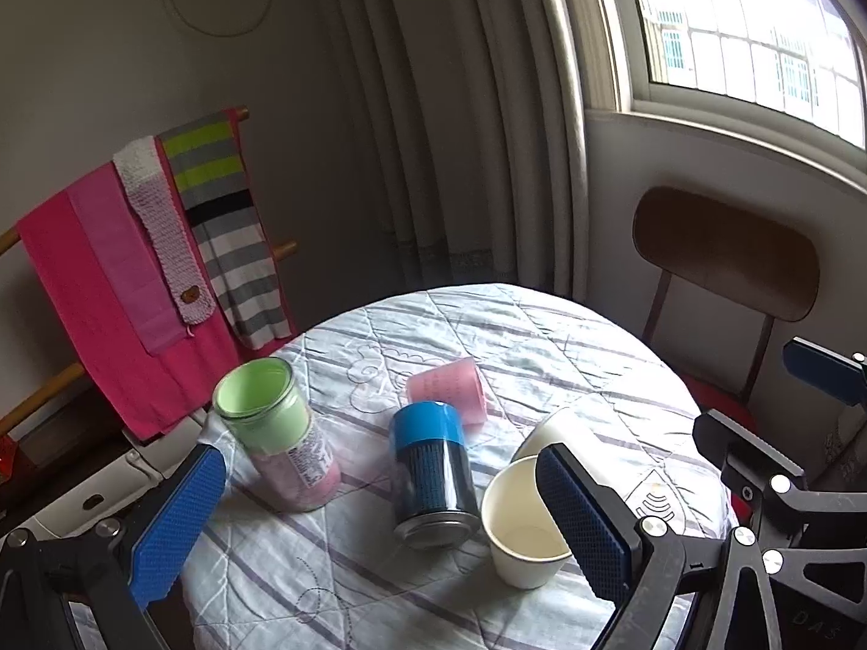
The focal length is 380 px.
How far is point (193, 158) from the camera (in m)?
0.85
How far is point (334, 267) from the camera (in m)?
1.54
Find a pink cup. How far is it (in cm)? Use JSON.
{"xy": [450, 388], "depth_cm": 32.2}
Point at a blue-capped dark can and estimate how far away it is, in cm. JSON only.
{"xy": [432, 474], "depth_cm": 24.8}
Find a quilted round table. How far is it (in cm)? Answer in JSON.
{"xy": [386, 626], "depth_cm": 20.8}
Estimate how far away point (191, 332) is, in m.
0.99
